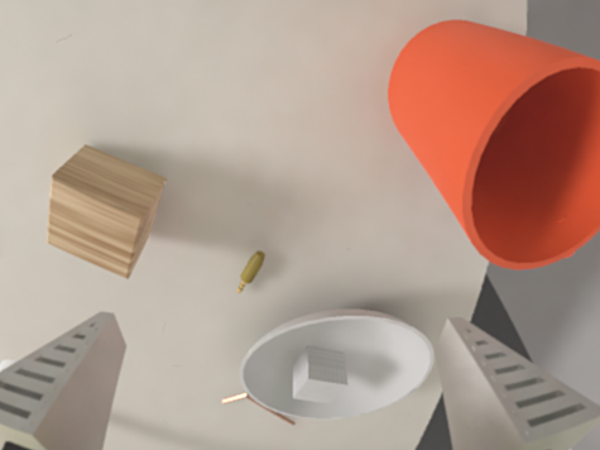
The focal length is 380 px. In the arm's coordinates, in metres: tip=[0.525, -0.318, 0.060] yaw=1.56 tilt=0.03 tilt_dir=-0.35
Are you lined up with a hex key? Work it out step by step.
Hex key: pixel (244, 395)
Spot straight below the gripper: (285, 151)
Gap right in the image: about -0.033 m
Gap up in the image: about -0.244 m
Image right, in the arm's axes = (cos(yaw), sin(yaw)) = (cos(1.56), sin(1.56)) = (0.011, 1.000)
Image up, in the arm's axes = (-sin(yaw), cos(yaw)) = (-1.000, 0.011)
Move = gap right * image right + gap up * image up = -0.033 * (0.011, 1.000) + (-0.244) * (-1.000, 0.011) = (0.244, -0.036) m
New position = tip + move = (0.525, -0.318) + (0.244, -0.036) = (0.769, -0.354) m
Distance to move = sqrt(0.244^2 + (-0.036)^2) = 0.247 m
Lined up (within 0.02 m)? 0.247 >= 0.02, so no
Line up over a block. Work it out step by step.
Block: pixel (102, 209)
Spot straight below the gripper: (285, 151)
Gap right in the image: about -0.089 m
Gap up in the image: about -0.013 m
Image right, in the arm's axes = (cos(yaw), sin(yaw)) = (cos(1.56), sin(1.56)) = (0.011, 1.000)
Image up, in the arm's axes = (-sin(yaw), cos(yaw)) = (-1.000, 0.011)
Move = gap right * image right + gap up * image up = -0.089 * (0.011, 1.000) + (-0.013) * (-1.000, 0.011) = (0.012, -0.089) m
New position = tip + move = (0.525, -0.318) + (0.012, -0.089) = (0.537, -0.407) m
Distance to move = sqrt(0.012^2 + (-0.089)^2) = 0.090 m
Lined up before the move (within 0.02 m)? 0.090 >= 0.02, so no
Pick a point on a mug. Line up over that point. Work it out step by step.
Mug: pixel (533, 149)
Spot straight below the gripper: (285, 151)
Gap right in the image: about 0.122 m
Gap up in the image: about 0.022 m
Image right, in the arm's axes = (cos(yaw), sin(yaw)) = (cos(1.56), sin(1.56)) = (0.011, 1.000)
Image up, in the arm's axes = (-sin(yaw), cos(yaw)) = (-1.000, 0.011)
Move = gap right * image right + gap up * image up = 0.122 * (0.011, 1.000) + 0.022 * (-1.000, 0.011) = (-0.021, 0.122) m
New position = tip + move = (0.525, -0.318) + (-0.021, 0.122) = (0.504, -0.196) m
Distance to move = sqrt((-0.021)^2 + 0.122^2) = 0.124 m
Lined up before the move (within 0.02 m)? 0.124 >= 0.02, so no
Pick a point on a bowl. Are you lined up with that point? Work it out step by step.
Bowl: pixel (368, 357)
Spot straight below the gripper: (285, 151)
Gap right in the image: about 0.070 m
Gap up in the image: about -0.176 m
Image right, in the arm's axes = (cos(yaw), sin(yaw)) = (cos(1.56), sin(1.56)) = (0.011, 1.000)
Image up, in the arm's axes = (-sin(yaw), cos(yaw)) = (-1.000, 0.011)
Move = gap right * image right + gap up * image up = 0.070 * (0.011, 1.000) + (-0.176) * (-1.000, 0.011) = (0.177, 0.068) m
New position = tip + move = (0.525, -0.318) + (0.177, 0.068) = (0.702, -0.250) m
Distance to move = sqrt(0.177^2 + 0.068^2) = 0.190 m
Lined up (within 0.02 m)? 0.190 >= 0.02, so no
